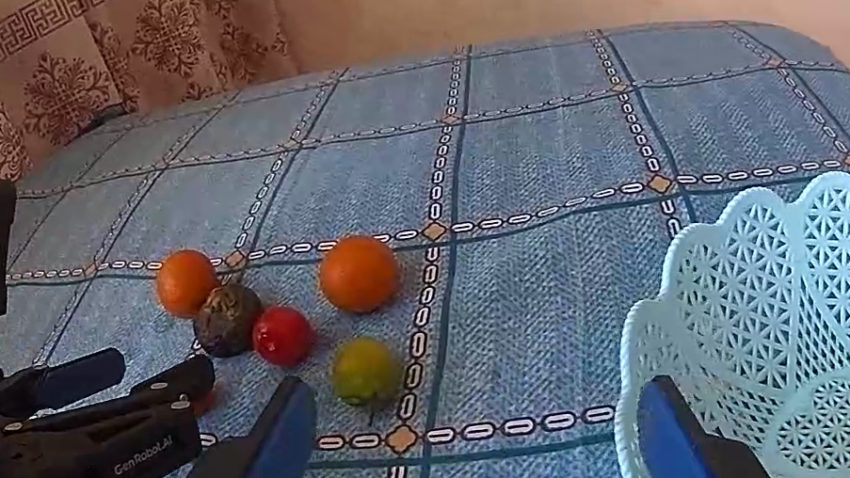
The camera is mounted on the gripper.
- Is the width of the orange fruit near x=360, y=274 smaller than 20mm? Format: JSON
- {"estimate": false}
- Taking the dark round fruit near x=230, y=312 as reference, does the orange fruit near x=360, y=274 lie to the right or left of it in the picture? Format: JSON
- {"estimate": "right"}
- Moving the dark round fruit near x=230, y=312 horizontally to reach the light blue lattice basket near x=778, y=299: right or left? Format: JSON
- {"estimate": "right"}
